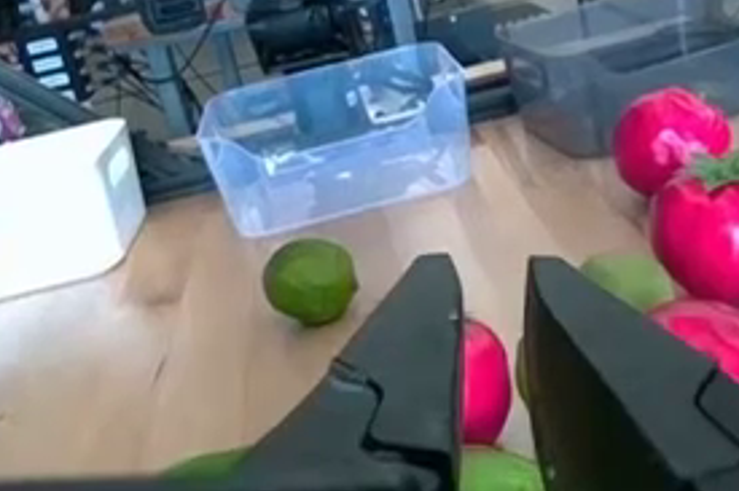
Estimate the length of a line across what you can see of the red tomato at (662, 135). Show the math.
Actual span ≈ 6.6 cm
Endpoints: (616, 164), (713, 106)
Apparent span = √((713 - 616)² + (164 - 106)²) = 113 px
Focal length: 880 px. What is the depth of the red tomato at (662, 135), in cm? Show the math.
Distance = focal length × actual span / apparent span = 880 × 6.6 / 113 = 51.4 cm
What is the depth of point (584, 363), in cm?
8.1
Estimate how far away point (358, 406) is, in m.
0.069
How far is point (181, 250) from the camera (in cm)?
64.4
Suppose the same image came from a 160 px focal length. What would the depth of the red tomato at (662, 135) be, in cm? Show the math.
Distance = focal length × actual span / apparent span = 160 × 6.6 / 113 = 9.3 cm
